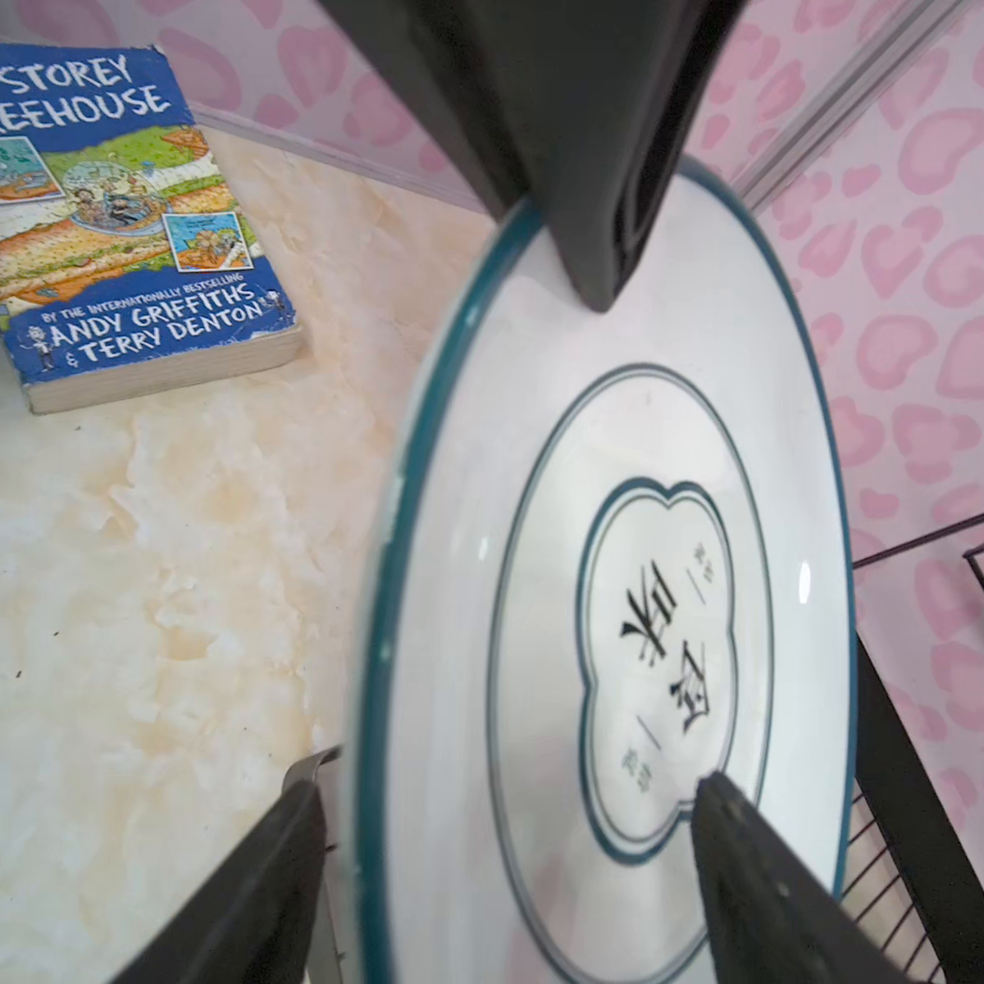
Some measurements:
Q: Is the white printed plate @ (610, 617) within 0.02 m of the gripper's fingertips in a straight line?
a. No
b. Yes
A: a
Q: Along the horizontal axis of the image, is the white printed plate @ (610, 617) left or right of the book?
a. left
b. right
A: b
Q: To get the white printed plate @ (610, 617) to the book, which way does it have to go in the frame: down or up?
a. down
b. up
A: b
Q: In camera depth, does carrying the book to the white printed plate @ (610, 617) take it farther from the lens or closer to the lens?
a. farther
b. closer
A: b
